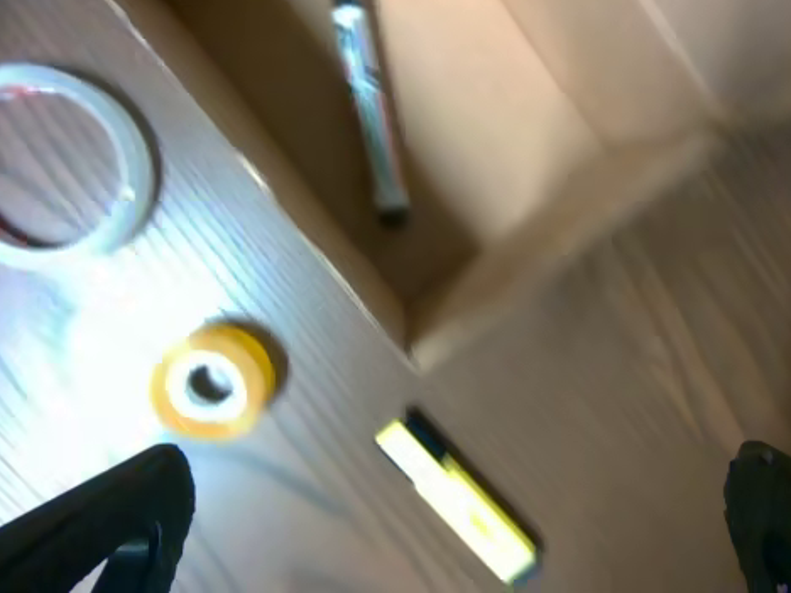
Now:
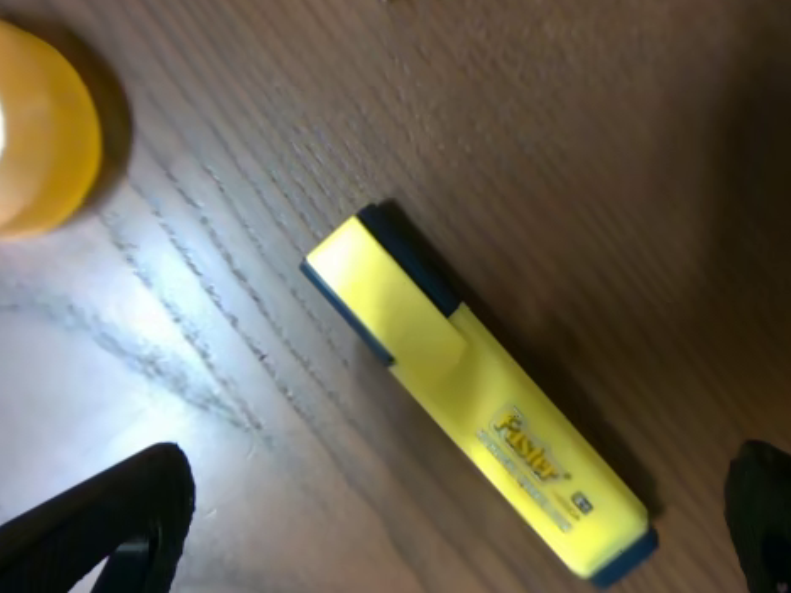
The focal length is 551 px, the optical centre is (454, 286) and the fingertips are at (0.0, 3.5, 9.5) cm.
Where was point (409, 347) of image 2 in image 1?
[422, 476]
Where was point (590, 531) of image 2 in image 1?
[511, 563]
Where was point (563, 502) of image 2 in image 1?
[498, 549]
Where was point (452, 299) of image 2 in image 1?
[442, 452]
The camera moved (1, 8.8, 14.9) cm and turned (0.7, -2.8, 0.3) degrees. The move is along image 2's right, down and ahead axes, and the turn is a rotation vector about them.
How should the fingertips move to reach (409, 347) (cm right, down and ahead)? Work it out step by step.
Match in image 1: (422, 476)
Lens distortion: small
Corrected for the turn = (422, 476) rotated by (-0.7, 2.8, -0.3) degrees = (450, 483)
Shift in y = 483 − 347 = 136 px
Pixels from centre = 483 − 286 = 197 px
Depth = (focal length × move down − pixels from centre × move ahead) / shift = (551 × 8.8 − 197 × 14.9) / 136 = (4848.8 − 2935.3) / 136 = 1913.5 / 136 = 14.1 cm
Right of the camera = (x − centre x) × depth / focal length = (409 − 454) × 14.1 / 551 = -1.2 cm
Down from the camera = (y − centre y) × depth / focal length = (347 − 286) × 14.1 / 551 = 1.6 cm
Offset = (right, down, depth) − fingertips = (-1.2, 1.6, 14.1) − (0.0, 3.5, 9.5) = (-1.2, -1.9, 4.6) cm
Between the fingers? no
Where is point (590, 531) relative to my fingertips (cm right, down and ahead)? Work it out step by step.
Match in image 1: (511, 563)
Lens distortion: small
Corrected for the turn = (511, 563) rotated by (-0.7, 2.8, -0.3) degrees = (540, 573)
Shift in x = 540 − 590 = -50 px
Pixels from centre = 540 − 454 = 86 px
Depth = (focal length × move right − pixels from centre × move ahead) / shift = (551 × 1 − 86 × 14.9) / (-50) = (551 − 1281.4) / (-50) = -730.4 / (-50) = 14.6 cm
Right of the camera = (x − centre x) × depth / focal length = (590 − 454) × 14.6 / 551 = 3.6 cm
Down from the camera = (y − centre y) × depth / focal length = (531 − 286) × 14.6 / 551 = 6.5 cm
Offset = (right, down, depth) − fingertips = (3.6, 6.5, 14.6) − (0.0, 3.5, 9.5) = (3.6, 3.0, 5.1) cm
Between the fingers? no
